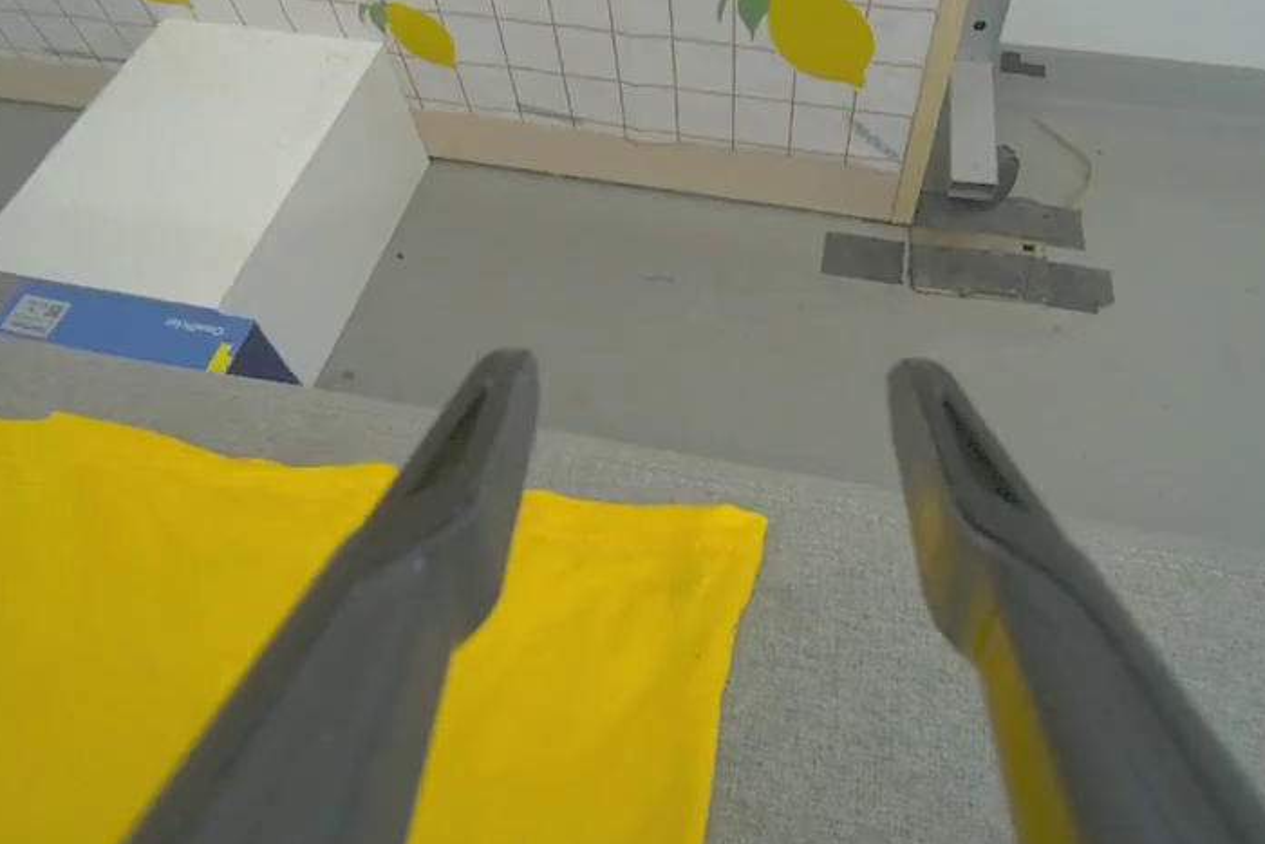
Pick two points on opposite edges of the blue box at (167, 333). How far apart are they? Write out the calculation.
True span: about 19.0 cm
Edges: (4, 304), (278, 353)
Apparent span = sqrt((278 - 4)^2 + (353 - 304)^2) = 278 px
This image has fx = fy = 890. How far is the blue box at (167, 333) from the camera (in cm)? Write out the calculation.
Distance = focal length * true span / apparent span = 890 * 19.0 / 278 = 60.8 cm
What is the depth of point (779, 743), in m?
0.241
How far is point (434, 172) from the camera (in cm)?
88.7
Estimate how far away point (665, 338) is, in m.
0.755
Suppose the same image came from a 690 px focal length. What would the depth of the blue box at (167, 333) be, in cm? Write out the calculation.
Distance = focal length * true span / apparent span = 690 * 19.0 / 278 = 47.2 cm
